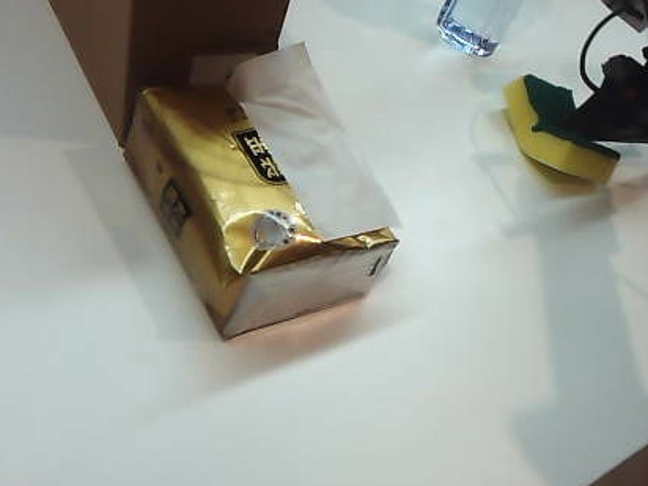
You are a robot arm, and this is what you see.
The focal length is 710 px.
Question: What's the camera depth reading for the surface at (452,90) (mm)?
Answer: 609

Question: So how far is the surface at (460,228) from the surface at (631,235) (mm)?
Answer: 166

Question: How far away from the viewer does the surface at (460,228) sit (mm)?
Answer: 505

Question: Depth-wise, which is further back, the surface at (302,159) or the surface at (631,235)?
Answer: surface at (631,235)

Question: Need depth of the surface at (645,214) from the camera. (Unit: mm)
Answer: 589

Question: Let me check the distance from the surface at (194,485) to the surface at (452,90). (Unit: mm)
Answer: 403

